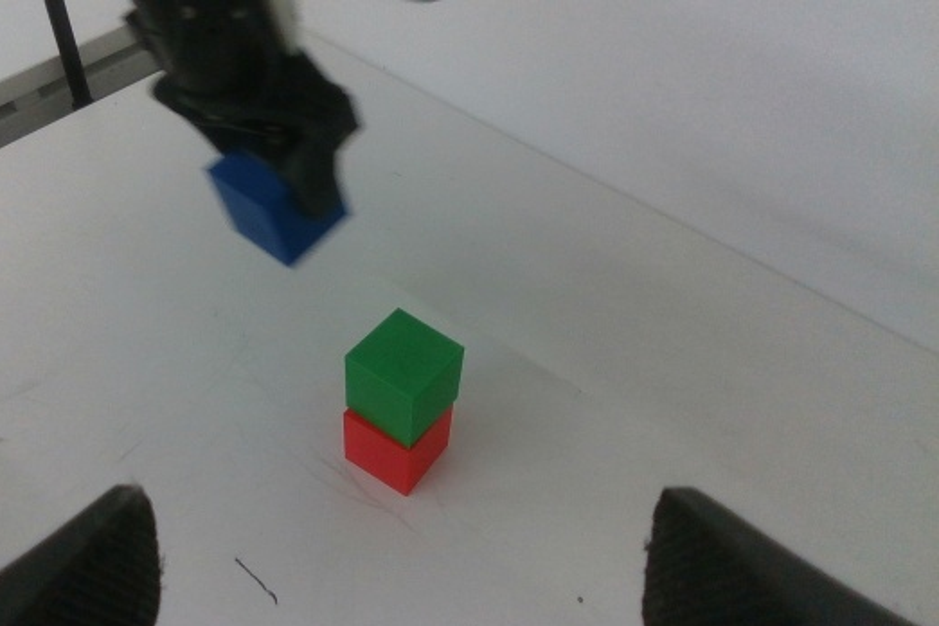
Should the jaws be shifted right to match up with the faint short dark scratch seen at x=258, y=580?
No.
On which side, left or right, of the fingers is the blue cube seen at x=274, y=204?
left
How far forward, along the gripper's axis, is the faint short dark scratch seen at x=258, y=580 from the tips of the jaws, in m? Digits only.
0.301
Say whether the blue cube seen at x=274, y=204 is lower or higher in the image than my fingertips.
Higher.
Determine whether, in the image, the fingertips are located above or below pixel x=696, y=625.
Above.
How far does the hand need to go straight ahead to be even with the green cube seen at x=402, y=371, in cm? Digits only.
31.8
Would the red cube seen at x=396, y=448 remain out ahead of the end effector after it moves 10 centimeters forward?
Yes.
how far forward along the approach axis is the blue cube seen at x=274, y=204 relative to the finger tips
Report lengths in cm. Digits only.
29.2
